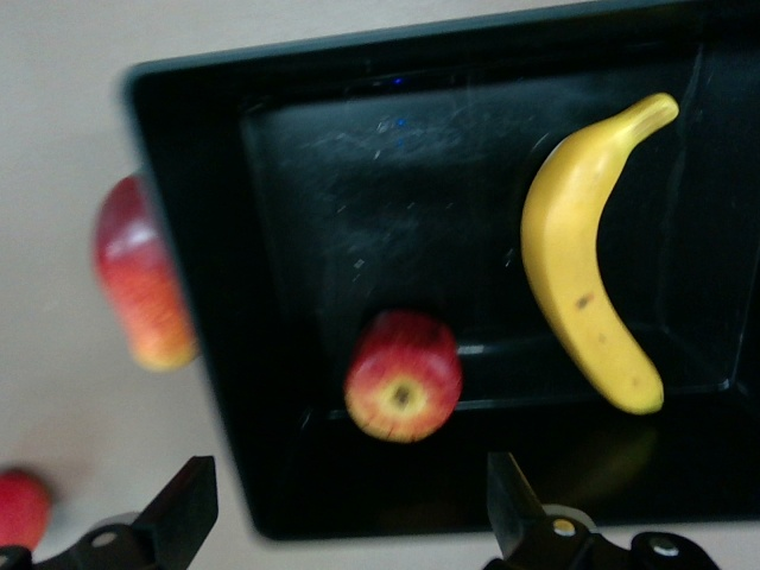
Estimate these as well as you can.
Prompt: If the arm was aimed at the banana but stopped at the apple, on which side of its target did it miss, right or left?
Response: Left.

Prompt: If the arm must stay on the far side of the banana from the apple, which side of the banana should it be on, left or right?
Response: Right.

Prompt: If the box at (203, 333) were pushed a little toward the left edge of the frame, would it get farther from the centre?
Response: Yes.

